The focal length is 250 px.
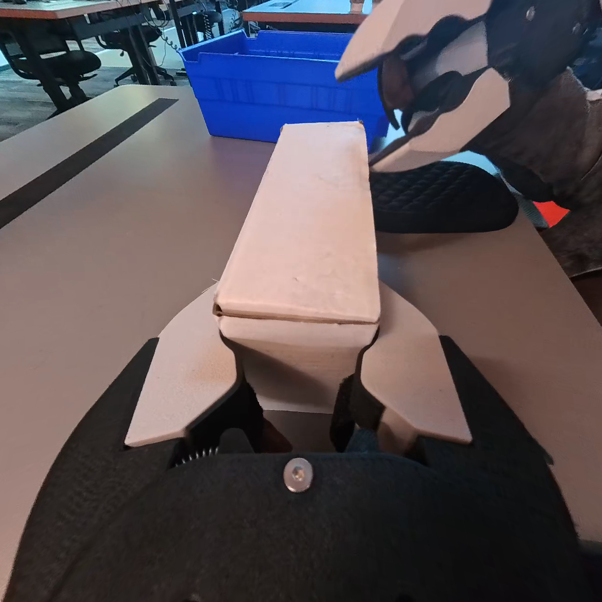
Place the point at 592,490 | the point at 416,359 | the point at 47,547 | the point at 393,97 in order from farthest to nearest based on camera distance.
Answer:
the point at 393,97
the point at 592,490
the point at 416,359
the point at 47,547

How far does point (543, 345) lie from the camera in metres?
0.186

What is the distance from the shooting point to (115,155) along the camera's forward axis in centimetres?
37.9

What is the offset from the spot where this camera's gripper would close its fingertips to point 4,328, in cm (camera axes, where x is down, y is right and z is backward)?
(3.1, -22.8, -5.1)

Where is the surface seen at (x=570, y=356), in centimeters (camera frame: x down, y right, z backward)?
(3.9, 19.2, -18.0)

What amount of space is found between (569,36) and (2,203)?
0.533 metres

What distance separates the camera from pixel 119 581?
0.124 ft

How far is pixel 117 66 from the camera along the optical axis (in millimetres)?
3456

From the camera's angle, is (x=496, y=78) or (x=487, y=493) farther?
(x=496, y=78)

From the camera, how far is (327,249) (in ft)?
0.297

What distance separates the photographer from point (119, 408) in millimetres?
66

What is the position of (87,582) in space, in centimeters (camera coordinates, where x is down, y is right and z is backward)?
(4.2, -3.2, -3.8)

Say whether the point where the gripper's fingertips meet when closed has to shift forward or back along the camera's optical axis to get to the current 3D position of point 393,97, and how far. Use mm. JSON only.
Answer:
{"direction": "forward", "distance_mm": 39}

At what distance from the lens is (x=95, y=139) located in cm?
41.5

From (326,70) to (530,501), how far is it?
409 mm

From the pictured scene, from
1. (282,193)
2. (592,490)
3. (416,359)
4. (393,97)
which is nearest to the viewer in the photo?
(416,359)

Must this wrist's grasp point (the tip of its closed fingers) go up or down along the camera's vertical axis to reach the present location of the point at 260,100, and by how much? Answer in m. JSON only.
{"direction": "up", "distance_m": 0.272}

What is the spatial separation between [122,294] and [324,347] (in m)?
0.207

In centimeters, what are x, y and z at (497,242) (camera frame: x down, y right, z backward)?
(-6.0, 20.0, -25.6)

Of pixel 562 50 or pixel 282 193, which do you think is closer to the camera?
pixel 282 193

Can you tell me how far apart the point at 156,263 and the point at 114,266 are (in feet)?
0.126

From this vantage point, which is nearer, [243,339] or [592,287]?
[243,339]

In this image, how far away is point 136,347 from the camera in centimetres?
18.5

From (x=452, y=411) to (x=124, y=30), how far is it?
139.79 inches

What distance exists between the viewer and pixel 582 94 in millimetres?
219

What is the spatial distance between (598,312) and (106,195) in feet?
1.723

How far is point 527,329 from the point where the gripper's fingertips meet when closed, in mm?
185
